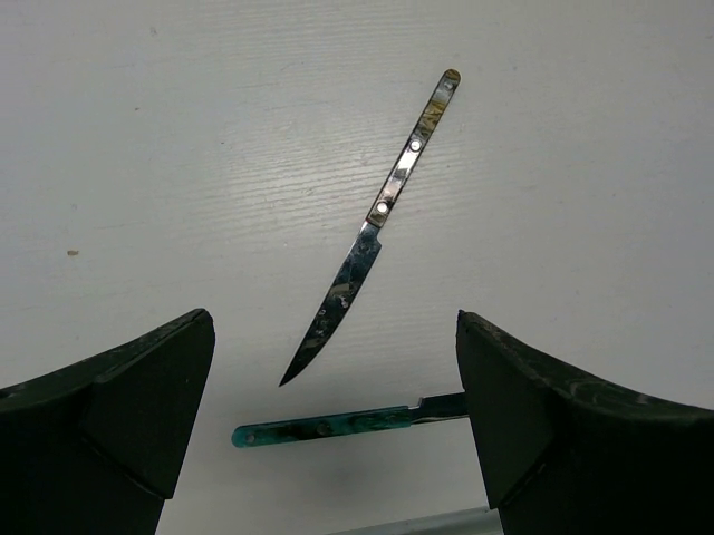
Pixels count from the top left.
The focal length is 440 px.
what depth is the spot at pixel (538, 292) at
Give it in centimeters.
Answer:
roughly 29.5 centimeters
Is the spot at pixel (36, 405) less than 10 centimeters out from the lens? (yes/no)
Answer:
yes
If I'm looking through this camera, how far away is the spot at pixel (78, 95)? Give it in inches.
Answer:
roughly 10.9 inches
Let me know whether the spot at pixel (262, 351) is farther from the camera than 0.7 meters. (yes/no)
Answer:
no
